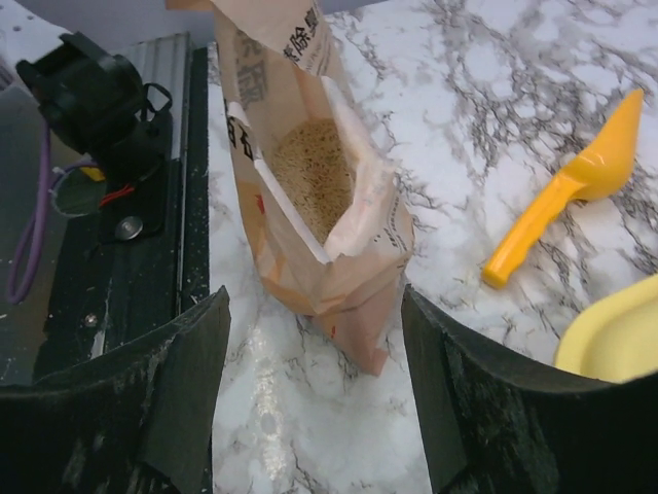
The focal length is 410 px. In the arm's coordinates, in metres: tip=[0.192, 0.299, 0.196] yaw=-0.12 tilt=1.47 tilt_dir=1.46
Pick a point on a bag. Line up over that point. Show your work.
Bag: pixel (295, 62)
Spot straight below the gripper: (351, 413)
Gap right in the image ~ -0.008 m
Gap up in the image ~ 0.128 m
Image right, in the arm's axes = (cos(yaw), sin(yaw)) = (cos(-0.12), sin(-0.12)) = (0.993, -0.120)
Image up, in the arm's axes = (-sin(yaw), cos(yaw)) = (0.120, 0.993)
Move = gap right * image right + gap up * image up = -0.008 * (0.993, -0.120) + 0.128 * (0.120, 0.993) = (0.007, 0.128) m
Goal = tip + move = (0.192, 0.299) + (0.007, 0.128) = (0.199, 0.427) m
Distance to move = sqrt(0.007**2 + 0.128**2) = 0.128 m
Lined up before moving (within 0.02 m)? 0.128 >= 0.02, so no
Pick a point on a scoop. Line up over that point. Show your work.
Scoop: pixel (601, 169)
Spot straight below the gripper: (351, 413)
Gap right in the image ~ 0.217 m
Gap up in the image ~ 0.168 m
Image right, in the arm's axes = (cos(yaw), sin(yaw)) = (cos(-0.12), sin(-0.12)) = (0.993, -0.120)
Image up, in the arm's axes = (-sin(yaw), cos(yaw)) = (0.120, 0.993)
Move = gap right * image right + gap up * image up = 0.217 * (0.993, -0.120) + 0.168 * (0.120, 0.993) = (0.236, 0.141) m
Goal = tip + move = (0.192, 0.299) + (0.236, 0.141) = (0.428, 0.440) m
Distance to move = sqrt(0.236**2 + 0.141**2) = 0.275 m
Lined up before moving (within 0.02 m)? 0.275 >= 0.02, so no
